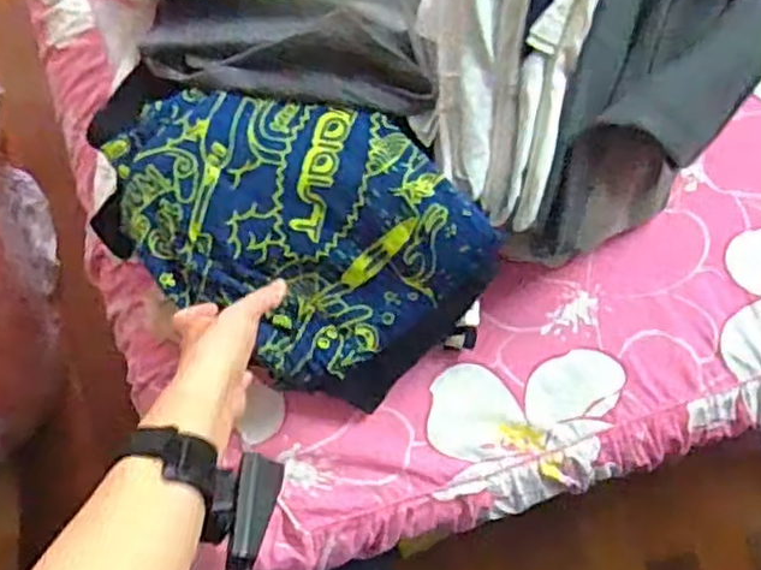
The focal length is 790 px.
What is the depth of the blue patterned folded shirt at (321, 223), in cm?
64.6
